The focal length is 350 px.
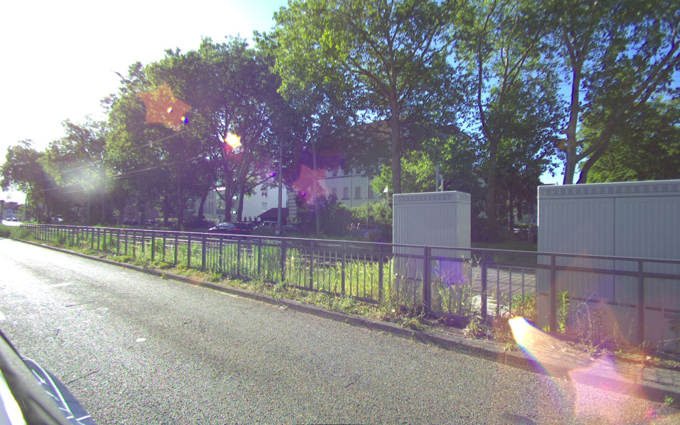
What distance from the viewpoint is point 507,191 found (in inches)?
1652

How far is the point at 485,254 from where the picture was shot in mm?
3985

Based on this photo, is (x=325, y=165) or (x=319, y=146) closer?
(x=319, y=146)

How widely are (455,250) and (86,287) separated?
7.30 m

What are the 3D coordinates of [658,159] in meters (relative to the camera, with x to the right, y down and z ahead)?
(28.32, -4.40, 30.86)

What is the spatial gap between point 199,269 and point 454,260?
6.01 metres

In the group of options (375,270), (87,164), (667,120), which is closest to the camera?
(375,270)

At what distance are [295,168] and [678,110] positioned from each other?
115 ft

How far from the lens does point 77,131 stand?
189 ft

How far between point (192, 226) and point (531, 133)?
41751 mm

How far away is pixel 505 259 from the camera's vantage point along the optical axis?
3920mm

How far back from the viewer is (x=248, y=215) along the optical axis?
71.6 meters

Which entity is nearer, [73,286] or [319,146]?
[73,286]

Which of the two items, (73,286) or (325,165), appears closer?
(73,286)

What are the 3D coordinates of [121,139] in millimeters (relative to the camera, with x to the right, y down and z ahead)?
(-23821, -7764, 39413)

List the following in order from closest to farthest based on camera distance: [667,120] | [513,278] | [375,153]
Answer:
[513,278], [375,153], [667,120]

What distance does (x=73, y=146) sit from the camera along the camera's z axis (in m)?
60.2

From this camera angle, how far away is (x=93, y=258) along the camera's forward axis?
39.7 feet

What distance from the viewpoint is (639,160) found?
32579 mm

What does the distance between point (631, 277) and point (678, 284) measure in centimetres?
33

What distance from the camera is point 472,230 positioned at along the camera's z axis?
16.2ft

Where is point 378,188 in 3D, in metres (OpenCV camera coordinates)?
(5.38, -2.75, 43.68)

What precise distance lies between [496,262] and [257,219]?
71544mm
